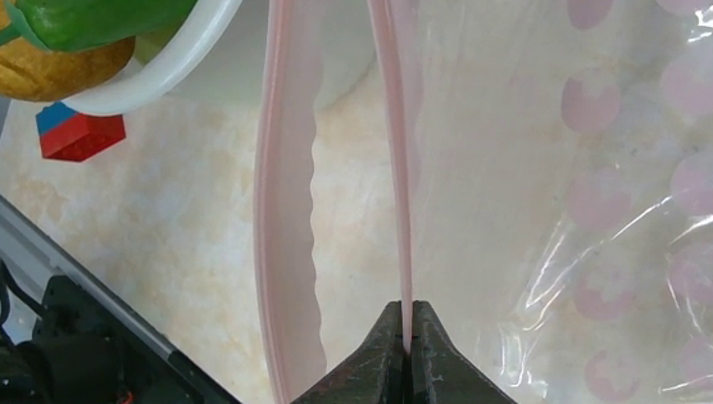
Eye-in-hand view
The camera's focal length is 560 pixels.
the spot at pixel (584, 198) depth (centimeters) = 27.7
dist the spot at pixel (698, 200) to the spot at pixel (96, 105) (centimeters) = 27.5
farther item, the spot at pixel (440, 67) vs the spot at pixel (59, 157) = spot at pixel (59, 157)
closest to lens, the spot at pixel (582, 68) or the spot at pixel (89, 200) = spot at pixel (582, 68)
